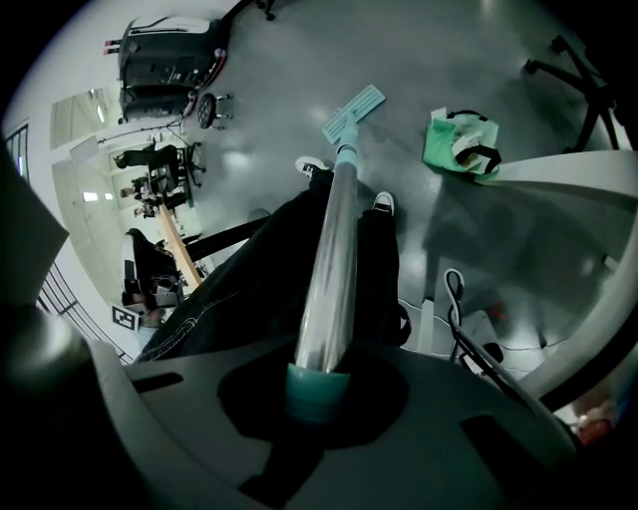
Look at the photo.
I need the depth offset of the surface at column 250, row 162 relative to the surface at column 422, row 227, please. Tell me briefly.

Approximately 446 mm.

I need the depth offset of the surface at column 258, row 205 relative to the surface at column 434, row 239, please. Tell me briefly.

Approximately 639 mm.

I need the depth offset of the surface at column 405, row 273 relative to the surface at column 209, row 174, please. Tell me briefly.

Approximately -786 mm.

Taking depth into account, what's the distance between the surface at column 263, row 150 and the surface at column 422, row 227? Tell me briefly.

1192 mm or so.

